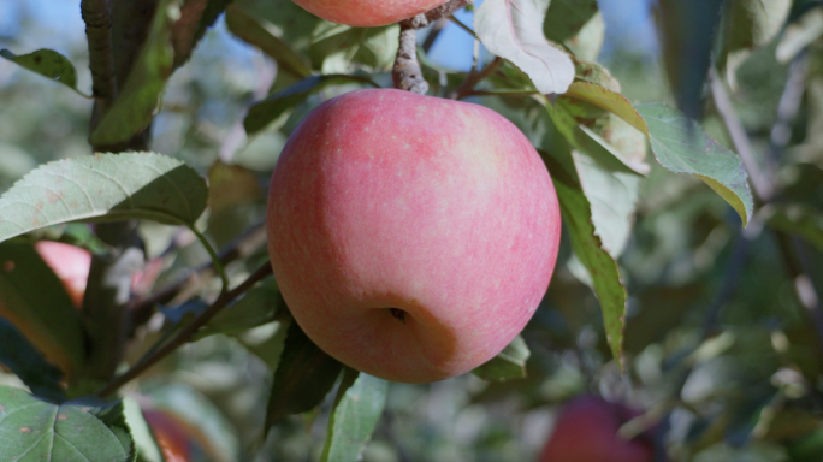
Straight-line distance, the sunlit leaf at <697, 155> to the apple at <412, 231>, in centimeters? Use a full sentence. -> The sunlit leaf at <697, 155> and the apple at <412, 231> are 8 centimetres apart.
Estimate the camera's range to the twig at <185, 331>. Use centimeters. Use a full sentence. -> The camera is separated from the twig at <185, 331> by 29 centimetres.
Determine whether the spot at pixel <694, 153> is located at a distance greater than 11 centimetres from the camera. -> Yes
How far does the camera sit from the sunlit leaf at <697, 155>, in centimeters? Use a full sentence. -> The sunlit leaf at <697, 155> is at a depth of 24 centimetres.
